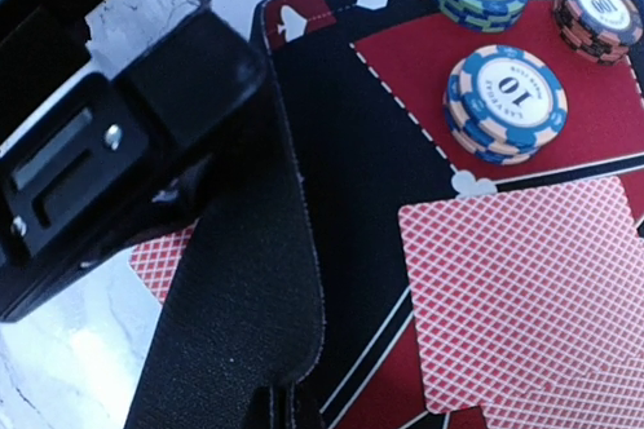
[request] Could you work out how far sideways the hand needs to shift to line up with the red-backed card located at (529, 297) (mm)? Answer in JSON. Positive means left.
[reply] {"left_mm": -76}
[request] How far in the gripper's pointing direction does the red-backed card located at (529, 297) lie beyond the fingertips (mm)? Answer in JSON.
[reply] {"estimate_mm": 28}
